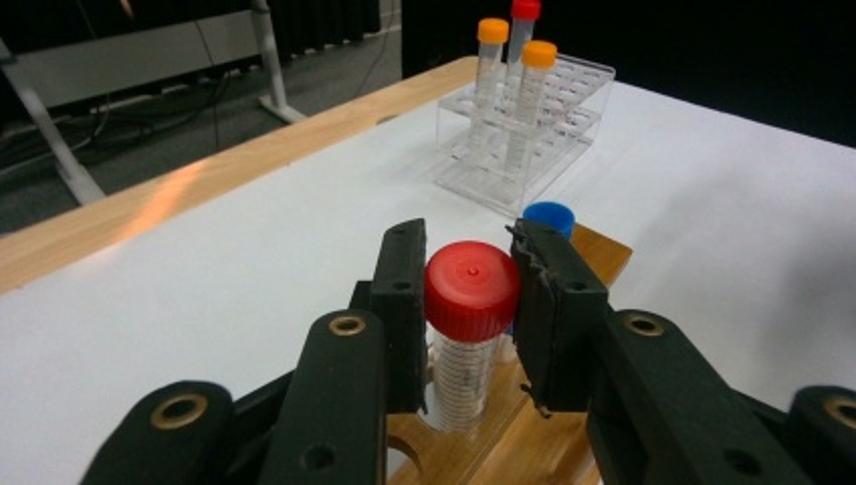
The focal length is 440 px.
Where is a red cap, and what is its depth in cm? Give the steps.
Location: (471, 271)
Opposite edges: (472, 241), (472, 342)
Size in pixels = 342 - 241 = 101 px
Physical size ≈ 2.1 cm
Depth = focal length · physical size / size in pixels = 440 · 2.1 / 101 = 9.1 cm
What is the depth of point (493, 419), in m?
0.128
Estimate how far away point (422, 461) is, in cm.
11.9
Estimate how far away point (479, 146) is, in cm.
33.8
